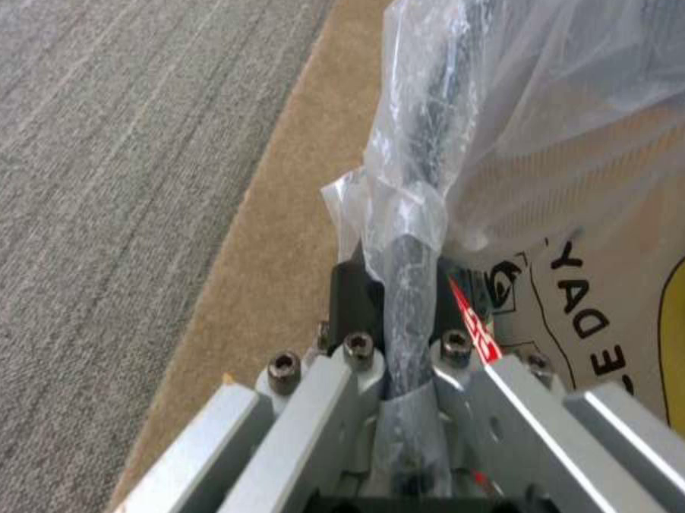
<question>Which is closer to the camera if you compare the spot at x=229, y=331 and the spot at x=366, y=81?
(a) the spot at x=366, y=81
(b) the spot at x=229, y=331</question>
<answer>b</answer>
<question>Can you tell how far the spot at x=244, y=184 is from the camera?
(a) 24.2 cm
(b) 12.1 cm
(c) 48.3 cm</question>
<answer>c</answer>
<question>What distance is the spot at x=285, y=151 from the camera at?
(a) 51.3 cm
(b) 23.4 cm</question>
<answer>a</answer>
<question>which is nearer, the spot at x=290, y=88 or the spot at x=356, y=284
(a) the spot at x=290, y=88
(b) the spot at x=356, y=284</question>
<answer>b</answer>
